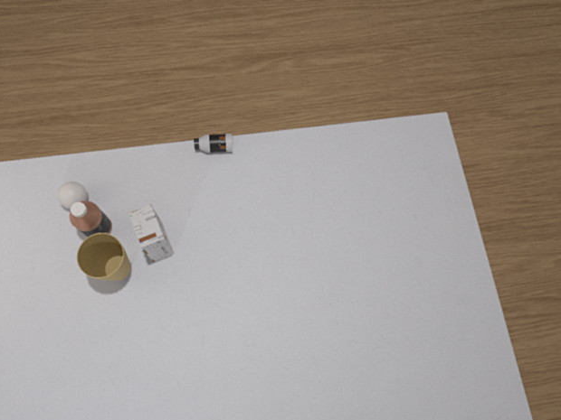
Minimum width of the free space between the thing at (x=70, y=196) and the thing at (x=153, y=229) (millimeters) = 147
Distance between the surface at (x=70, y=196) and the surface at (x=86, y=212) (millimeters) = 113
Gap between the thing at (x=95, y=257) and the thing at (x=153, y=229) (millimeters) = 34
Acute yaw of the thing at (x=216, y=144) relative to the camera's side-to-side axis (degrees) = 4
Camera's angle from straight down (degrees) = 18
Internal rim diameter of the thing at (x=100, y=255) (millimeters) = 93
